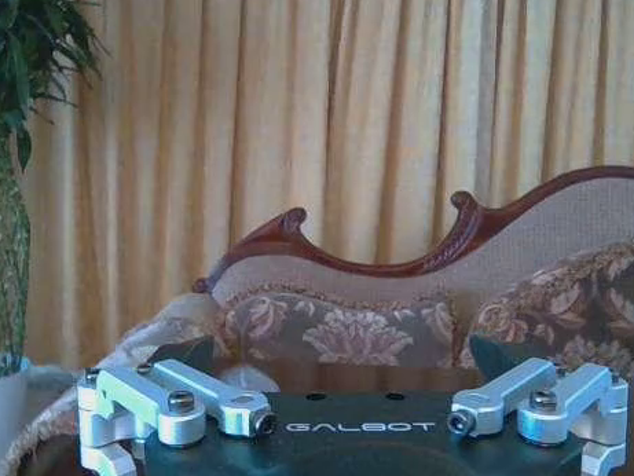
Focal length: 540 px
How far is the point at (x=40, y=332) from me, looking through this camera, in m? Answer in a sentence.

The camera sees the point at (x=40, y=332) at a depth of 2.42 m.

Could you check which is nearer to the camera, the point at (x=493, y=2) or the point at (x=318, y=312)? Answer in a sentence.

For the point at (x=493, y=2) versus the point at (x=318, y=312), closer to the camera is the point at (x=318, y=312).

What is the depth value of the point at (x=564, y=121), in m? Answer in a sentence.

The estimated depth of the point at (x=564, y=121) from the camera is 2.31 m.

